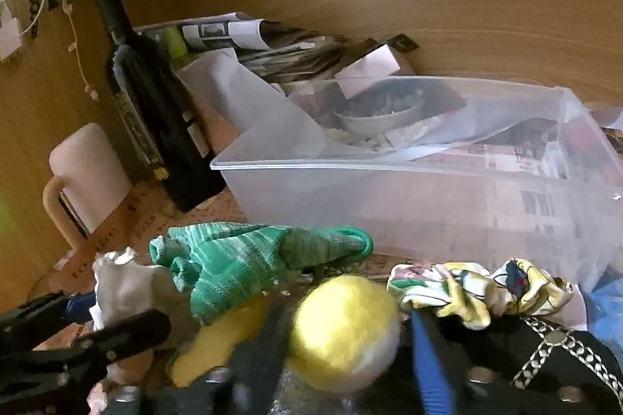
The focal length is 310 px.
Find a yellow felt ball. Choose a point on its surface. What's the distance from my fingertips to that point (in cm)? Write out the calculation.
Where the fingertips would meet: at (350, 325), depth ≈ 12.9 cm
Yellow felt ball: at (345, 337), depth ≈ 9.8 cm
Forward = object depth − fingertip depth = 9.8 − 12.9 = -3.1 cm
Right of the fingertips ≈ -0.2 cm
Down from the fingertips ≈ -0.5 cm
Distance = √(forward² + right² + down²) = √((-3.1)² + (-0.2)² + (-0.5)²) = 3.1 cm
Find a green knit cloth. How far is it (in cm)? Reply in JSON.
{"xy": [224, 261], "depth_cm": 13.1}
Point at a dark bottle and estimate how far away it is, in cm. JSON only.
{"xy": [153, 103], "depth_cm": 25.4}
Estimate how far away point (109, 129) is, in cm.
30.7
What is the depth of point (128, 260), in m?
0.130
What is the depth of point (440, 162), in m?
0.276
